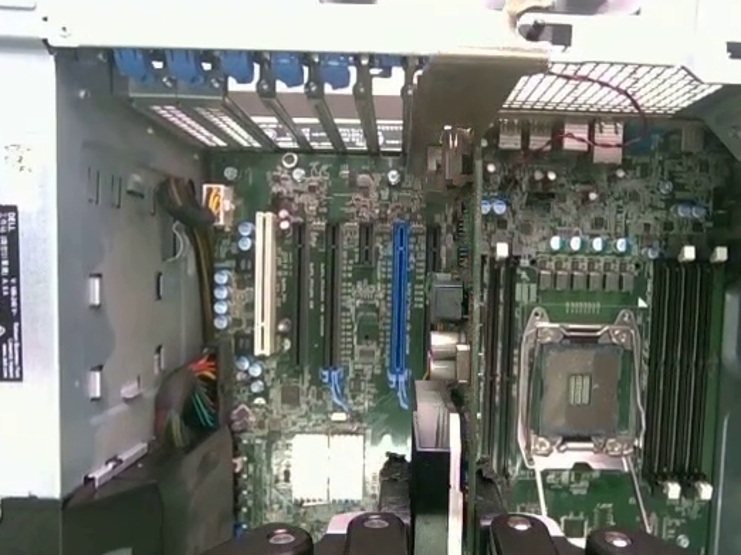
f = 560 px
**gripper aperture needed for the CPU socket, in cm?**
roughly 7.6 cm

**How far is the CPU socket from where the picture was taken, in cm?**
roughly 35.2 cm

